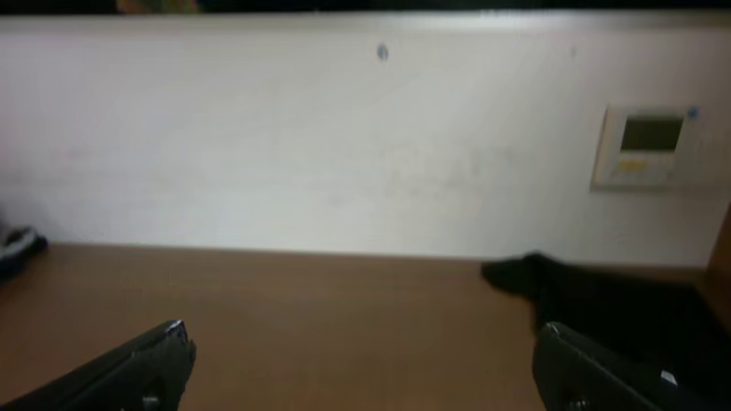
[request] Distance of the white wall at <342, 136> from the lens? A rough figure will do.
[reply] About 59 cm
[request] pixel <404, 363> or pixel <198, 118> nearer to camera
[reply] Pixel <404, 363>
[request] Range to pixel <87, 19>? A rough figure will do.
[reply] About 57 cm
[request] Figure out whether pixel <257, 145> or pixel <476, 368> is nearer the camera.
[reply] Pixel <476, 368>
[request] From where this photo was taken, how far away is the thermostat panel at <644, 145>? A rough figure will do.
[reply] About 56 cm
[request] Quick one: depth of pixel <265, 270>? A rough figure will do.
[reply] About 60 cm
[request] Camera distance of pixel <187, 57>? A rough figure will do.
[reply] About 57 cm
